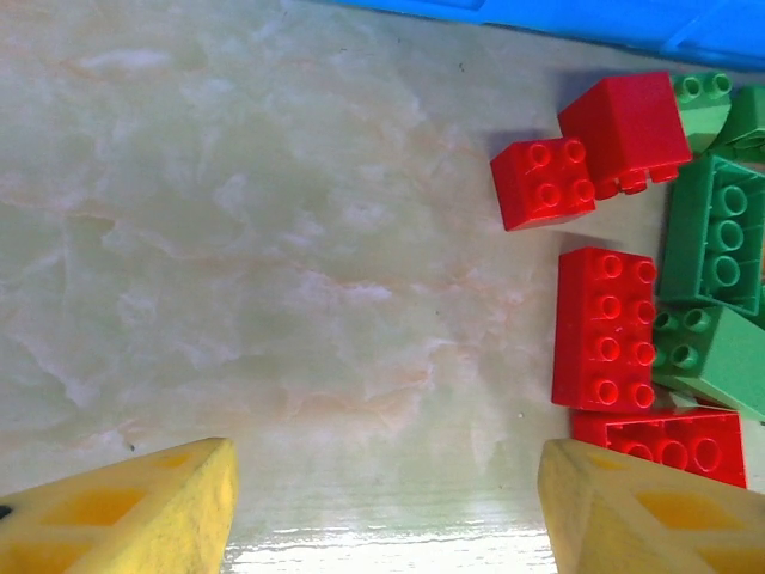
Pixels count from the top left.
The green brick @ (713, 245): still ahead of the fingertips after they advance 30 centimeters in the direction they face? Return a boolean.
false
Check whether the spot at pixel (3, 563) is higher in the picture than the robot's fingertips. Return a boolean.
false
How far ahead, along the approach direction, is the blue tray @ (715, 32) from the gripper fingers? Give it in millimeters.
151 millimeters
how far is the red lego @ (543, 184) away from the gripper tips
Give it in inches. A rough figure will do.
5 inches
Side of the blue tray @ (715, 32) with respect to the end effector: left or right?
right
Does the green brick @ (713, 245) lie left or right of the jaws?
right
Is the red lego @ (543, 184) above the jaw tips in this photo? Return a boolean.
true
